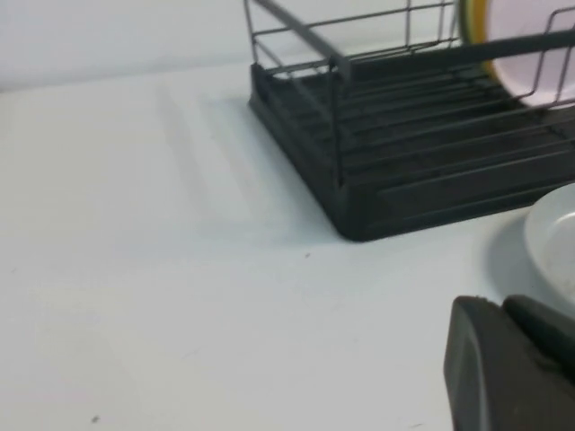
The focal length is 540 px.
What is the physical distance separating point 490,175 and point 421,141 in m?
0.089

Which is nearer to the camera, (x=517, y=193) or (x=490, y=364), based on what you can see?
(x=490, y=364)

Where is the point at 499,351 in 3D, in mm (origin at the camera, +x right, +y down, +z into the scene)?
(34, 21, 88)

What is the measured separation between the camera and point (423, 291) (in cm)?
34.7

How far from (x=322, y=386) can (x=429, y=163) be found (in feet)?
0.755

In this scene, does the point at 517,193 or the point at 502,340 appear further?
the point at 517,193

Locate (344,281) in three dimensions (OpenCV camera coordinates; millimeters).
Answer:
(36, 40, 361)

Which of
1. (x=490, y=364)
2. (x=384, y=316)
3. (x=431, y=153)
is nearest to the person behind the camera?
(x=490, y=364)

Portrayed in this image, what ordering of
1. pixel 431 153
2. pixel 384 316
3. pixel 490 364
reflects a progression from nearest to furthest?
1. pixel 490 364
2. pixel 384 316
3. pixel 431 153

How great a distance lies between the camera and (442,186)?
400mm

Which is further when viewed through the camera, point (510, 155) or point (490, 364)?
point (510, 155)

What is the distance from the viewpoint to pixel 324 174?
0.424 meters

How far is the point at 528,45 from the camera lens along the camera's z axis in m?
0.359

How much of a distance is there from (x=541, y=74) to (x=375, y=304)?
291 millimetres

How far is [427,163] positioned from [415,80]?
20.0 centimetres

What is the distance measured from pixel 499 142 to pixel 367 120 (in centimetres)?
12.4

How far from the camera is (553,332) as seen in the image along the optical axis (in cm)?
9.4

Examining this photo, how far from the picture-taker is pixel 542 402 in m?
0.072

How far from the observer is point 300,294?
35.2cm

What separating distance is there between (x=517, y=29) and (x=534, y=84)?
0.054 m

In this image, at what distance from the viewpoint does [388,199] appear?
39.2 cm

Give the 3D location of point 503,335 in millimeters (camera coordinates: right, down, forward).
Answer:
(36, 19, 94)

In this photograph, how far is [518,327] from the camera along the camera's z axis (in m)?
0.099
